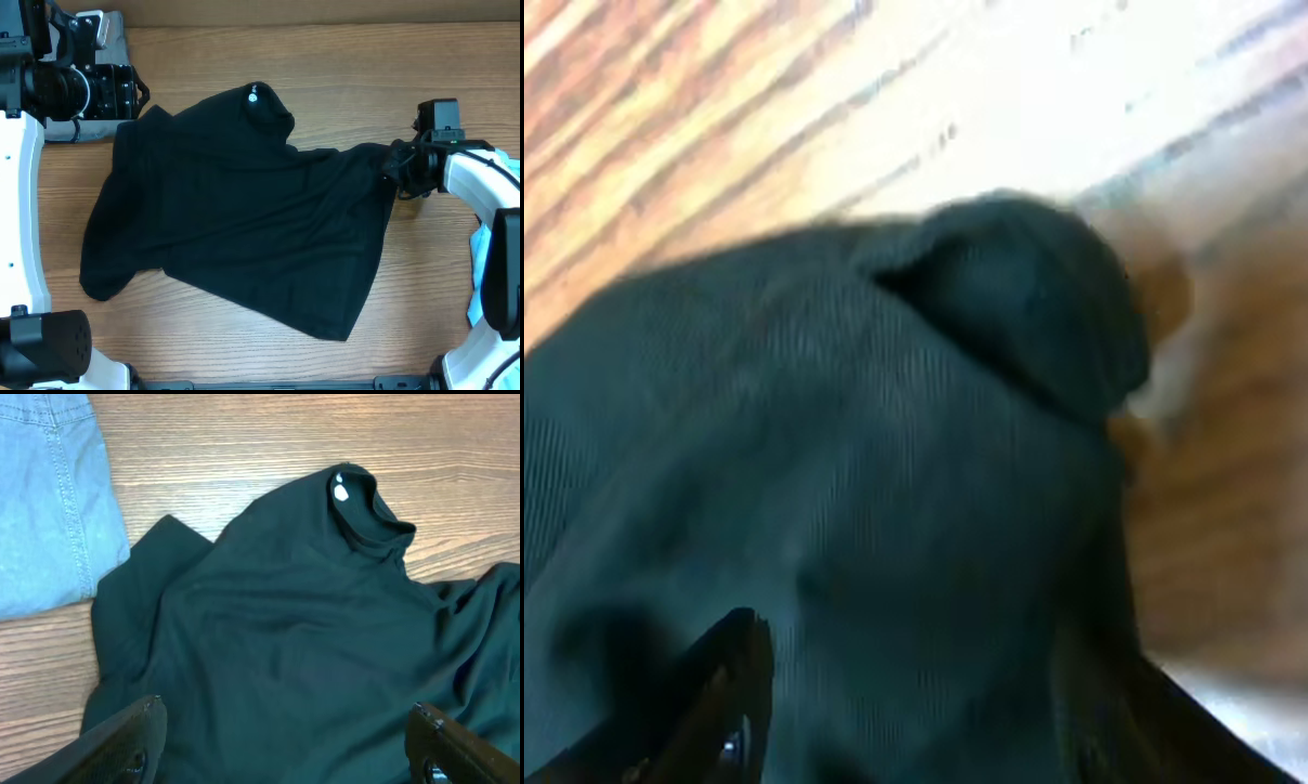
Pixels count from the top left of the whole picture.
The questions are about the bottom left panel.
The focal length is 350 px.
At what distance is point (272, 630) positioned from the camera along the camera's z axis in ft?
1.24

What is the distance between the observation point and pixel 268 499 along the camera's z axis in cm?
39.4

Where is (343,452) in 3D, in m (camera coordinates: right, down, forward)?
(0.105, -0.170, 0.432)

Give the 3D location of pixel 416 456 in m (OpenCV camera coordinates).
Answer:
(0.210, -0.177, 0.455)

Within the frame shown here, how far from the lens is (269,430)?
0.41m

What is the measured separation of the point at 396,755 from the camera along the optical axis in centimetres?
39.2

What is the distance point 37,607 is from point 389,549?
0.36 metres

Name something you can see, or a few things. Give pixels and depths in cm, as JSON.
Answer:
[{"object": "grey-blue garment", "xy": [6, 502], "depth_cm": 28.2}]

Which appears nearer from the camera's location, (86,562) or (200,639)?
(86,562)

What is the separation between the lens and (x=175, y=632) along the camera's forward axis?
352 mm

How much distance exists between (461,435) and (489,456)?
5.4cm

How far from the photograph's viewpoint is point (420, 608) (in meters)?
0.42

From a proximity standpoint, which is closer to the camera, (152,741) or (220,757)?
(152,741)

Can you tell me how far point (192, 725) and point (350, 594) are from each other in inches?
8.68

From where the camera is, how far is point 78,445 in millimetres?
311

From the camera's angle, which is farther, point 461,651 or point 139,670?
point 461,651

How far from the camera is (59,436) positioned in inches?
11.95

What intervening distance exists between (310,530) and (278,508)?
0.144 ft
